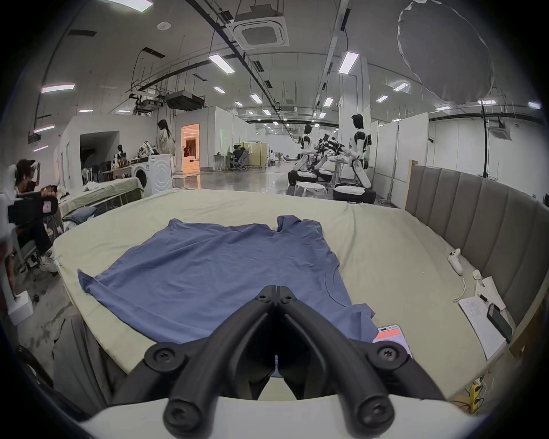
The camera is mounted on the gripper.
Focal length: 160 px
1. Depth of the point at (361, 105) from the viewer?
about 14.7 feet
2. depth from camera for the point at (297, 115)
about 24.9 feet
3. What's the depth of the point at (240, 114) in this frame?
about 25.1 feet
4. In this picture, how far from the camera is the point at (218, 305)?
about 0.9 feet
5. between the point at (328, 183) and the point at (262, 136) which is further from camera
the point at (262, 136)
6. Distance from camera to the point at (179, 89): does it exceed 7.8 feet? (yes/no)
yes
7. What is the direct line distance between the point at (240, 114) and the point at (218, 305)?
about 31.6 feet
